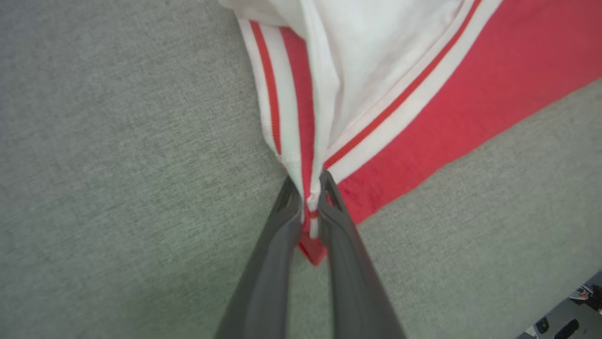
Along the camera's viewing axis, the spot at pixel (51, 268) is 0.09 meters out.
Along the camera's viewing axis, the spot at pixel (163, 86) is 0.10 meters out.
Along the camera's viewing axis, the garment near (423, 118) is 0.11 meters out.
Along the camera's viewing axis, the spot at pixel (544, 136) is 0.12 meters out.
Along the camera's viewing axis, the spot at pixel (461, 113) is 0.11 meters out.
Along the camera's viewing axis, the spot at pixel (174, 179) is 0.10 meters out.
